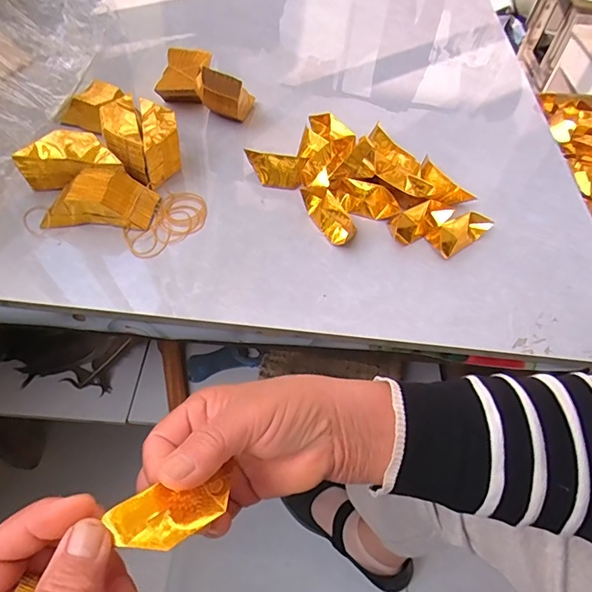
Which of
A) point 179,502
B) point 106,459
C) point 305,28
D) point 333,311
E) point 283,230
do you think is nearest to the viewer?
point 179,502

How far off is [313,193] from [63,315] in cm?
23.9

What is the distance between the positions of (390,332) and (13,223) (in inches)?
13.23

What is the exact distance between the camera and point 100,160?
40.2cm

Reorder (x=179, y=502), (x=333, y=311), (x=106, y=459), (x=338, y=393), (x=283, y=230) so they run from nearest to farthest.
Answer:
(x=179, y=502) → (x=338, y=393) → (x=333, y=311) → (x=283, y=230) → (x=106, y=459)

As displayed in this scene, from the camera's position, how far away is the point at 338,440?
27.4cm

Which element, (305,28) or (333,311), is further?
(305,28)

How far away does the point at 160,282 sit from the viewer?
373 millimetres

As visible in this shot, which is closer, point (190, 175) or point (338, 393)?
point (338, 393)

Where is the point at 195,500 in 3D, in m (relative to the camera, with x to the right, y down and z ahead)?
(-0.048, 0.098, 0.220)

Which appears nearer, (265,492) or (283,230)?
(265,492)

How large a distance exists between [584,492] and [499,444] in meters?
0.060

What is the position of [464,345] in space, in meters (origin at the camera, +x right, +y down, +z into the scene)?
(0.131, 0.039, 0.360)

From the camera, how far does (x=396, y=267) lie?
40.3 cm

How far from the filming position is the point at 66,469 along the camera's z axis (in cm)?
76.9

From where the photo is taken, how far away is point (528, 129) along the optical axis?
58.7 centimetres

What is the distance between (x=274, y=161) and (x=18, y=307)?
10.06 inches

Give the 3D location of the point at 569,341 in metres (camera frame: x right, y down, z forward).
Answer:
(0.220, 0.037, 0.371)

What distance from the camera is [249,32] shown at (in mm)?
693

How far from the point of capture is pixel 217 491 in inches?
8.93

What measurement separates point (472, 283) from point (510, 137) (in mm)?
261

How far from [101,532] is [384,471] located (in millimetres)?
163

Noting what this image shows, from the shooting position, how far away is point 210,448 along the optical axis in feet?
0.735
